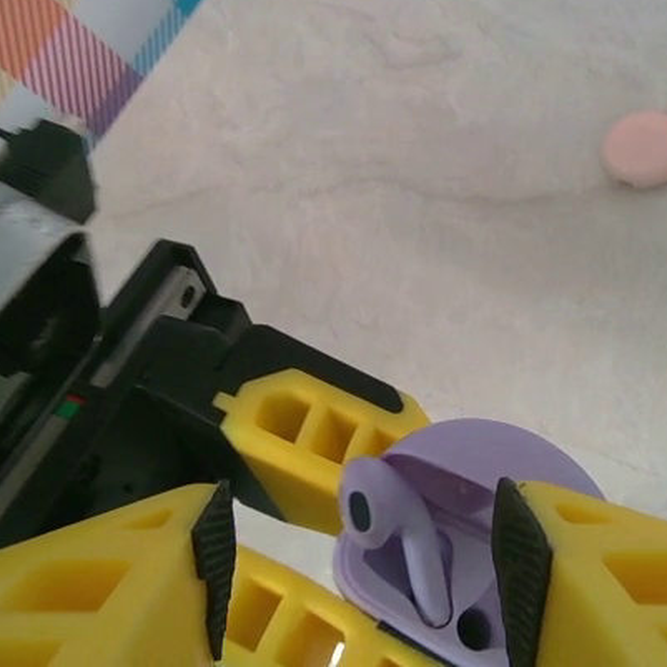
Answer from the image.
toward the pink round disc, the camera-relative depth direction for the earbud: farther
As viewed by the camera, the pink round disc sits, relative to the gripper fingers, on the right.
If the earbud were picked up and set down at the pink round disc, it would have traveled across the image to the right.
